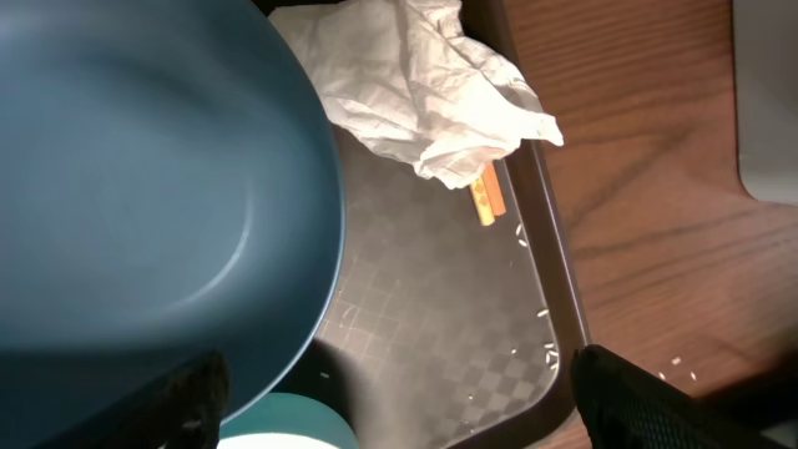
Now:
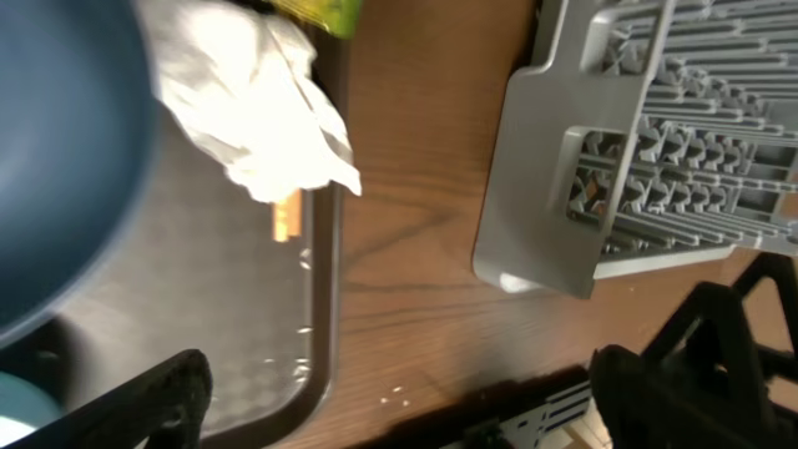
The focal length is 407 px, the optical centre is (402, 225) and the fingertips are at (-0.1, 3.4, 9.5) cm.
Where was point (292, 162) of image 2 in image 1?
[476, 134]
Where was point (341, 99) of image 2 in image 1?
[504, 41]
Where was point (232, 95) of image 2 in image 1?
[393, 88]
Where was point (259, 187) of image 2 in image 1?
[450, 174]
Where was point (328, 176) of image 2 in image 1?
[518, 136]
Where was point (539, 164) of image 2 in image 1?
out of view
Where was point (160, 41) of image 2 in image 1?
[316, 68]
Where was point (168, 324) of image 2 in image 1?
[409, 333]
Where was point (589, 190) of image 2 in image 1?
out of view
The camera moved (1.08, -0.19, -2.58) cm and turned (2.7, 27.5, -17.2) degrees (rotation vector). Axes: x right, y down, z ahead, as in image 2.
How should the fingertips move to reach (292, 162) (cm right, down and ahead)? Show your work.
Match in image 1: (476, 134)
Lens distortion: small
Without the rotation = (476, 134) rotated by (-2.7, -27.5, 17.2) degrees = (301, 149)
Disparity in y = 149 - 162 = -13 px
Pixels from centre = 149 - 225 = -76 px
Depth = (focal length * move down - pixels from centre * move ahead) / disparity = (407 * (-0.19) - (-76) * (-2.58)) / (-13) = (-77.33 - 196.08) / (-13) = -273.41 / (-13) = 21.0 cm
Right of the camera = (x - centre x) * depth / focal length = (292 - 402) * 21.0 / 407 = -5.7 cm
Down from the camera = (y - centre y) * depth / focal length = (162 - 225) * 21.0 / 407 = -3.3 cm
Offset = (right, down, depth) - fingertips = (-5.7, -3.3, 21.0) - (-0.1, 3.4, 9.5) = (-5.6, -6.7, 11.5) cm
Would closing now pinch that exact spot? no
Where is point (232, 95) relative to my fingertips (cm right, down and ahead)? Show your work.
Match in image 1: (393, 88)
Lens distortion: small
Without the rotation = (393, 88) rotated by (-2.7, -27.5, 17.2) degrees = (229, 68)
Disparity in y = 68 - 95 = -27 px
Pixels from centre = 68 - 225 = -157 px
Depth = (focal length * move down - pixels from centre * move ahead) / disparity = (407 * (-0.19) - (-157) * (-2.58)) / (-27) = (-77.33 - 405.06) / (-27) = -482.39 / (-27) = 17.9 cm
Right of the camera = (x - centre x) * depth / focal length = (232 - 402) * 17.9 / 407 = -7.5 cm
Down from the camera = (y - centre y) * depth / focal length = (95 - 225) * 17.9 / 407 = -5.7 cm
Offset = (right, down, depth) - fingertips = (-7.5, -5.7, 17.9) - (-0.1, 3.4, 9.5) = (-7.4, -9.1, 8.4) cm
Would closing now pinch that exact spot? no
